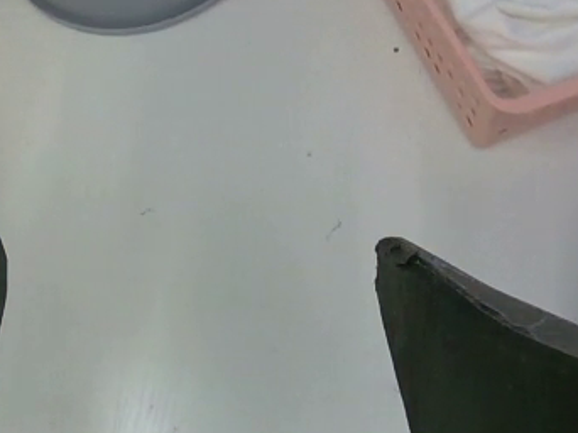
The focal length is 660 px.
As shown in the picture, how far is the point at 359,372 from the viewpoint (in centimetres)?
43.7

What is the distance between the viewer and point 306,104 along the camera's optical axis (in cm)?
49.8

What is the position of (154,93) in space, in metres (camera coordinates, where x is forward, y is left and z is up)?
(0.508, 0.106, 0.097)

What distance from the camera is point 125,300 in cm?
45.9

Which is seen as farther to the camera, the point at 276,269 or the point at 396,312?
the point at 276,269

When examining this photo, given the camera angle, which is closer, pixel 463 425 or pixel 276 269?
pixel 463 425

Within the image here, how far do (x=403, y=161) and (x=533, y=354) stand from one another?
0.398 m

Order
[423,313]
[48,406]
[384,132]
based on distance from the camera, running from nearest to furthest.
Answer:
[423,313] → [48,406] → [384,132]

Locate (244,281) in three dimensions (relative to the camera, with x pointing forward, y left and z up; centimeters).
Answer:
(45.9, 3.2, -4.5)

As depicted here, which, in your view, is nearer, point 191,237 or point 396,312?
point 396,312

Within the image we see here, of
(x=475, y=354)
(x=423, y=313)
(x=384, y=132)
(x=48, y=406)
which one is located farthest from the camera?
(x=384, y=132)

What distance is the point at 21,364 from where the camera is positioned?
0.448m

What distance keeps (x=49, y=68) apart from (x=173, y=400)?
0.936ft

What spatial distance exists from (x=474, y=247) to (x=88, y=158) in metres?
0.285

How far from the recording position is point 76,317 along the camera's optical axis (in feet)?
1.498

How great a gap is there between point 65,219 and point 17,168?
0.204ft

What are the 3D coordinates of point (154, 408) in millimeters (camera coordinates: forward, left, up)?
(436, 89, -127)

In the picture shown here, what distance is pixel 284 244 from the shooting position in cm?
46.6

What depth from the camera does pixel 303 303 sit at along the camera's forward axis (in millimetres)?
452

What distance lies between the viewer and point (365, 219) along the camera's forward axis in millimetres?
468

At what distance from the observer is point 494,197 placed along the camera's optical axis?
0.468 metres

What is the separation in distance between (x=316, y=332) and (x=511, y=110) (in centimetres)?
18.2

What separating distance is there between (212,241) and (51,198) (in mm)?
131
